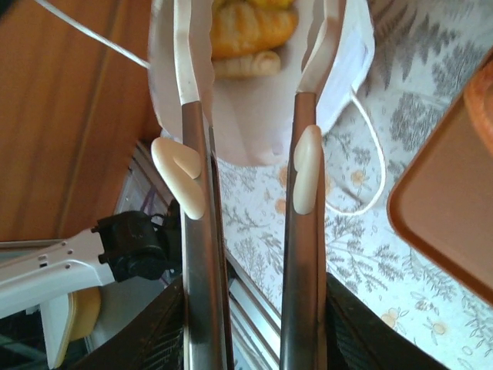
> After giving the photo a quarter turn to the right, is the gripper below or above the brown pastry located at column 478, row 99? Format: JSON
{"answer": "above"}
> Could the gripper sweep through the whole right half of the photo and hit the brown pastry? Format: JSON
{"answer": "yes"}
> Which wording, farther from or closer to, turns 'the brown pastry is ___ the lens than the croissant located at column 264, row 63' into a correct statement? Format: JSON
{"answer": "closer to"}
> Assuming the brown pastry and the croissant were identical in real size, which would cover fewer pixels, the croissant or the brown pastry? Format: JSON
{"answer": "the croissant"}
